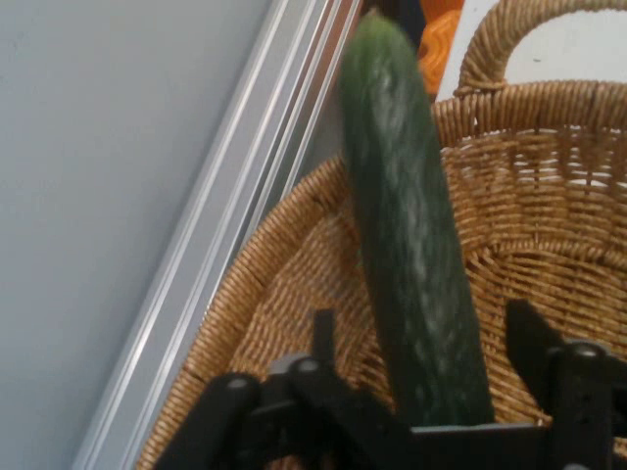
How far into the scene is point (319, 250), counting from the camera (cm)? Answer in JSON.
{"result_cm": 29.3}
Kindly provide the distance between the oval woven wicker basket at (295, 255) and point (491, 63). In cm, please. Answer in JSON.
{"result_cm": 12.6}
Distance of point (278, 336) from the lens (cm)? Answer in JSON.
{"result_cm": 28.6}
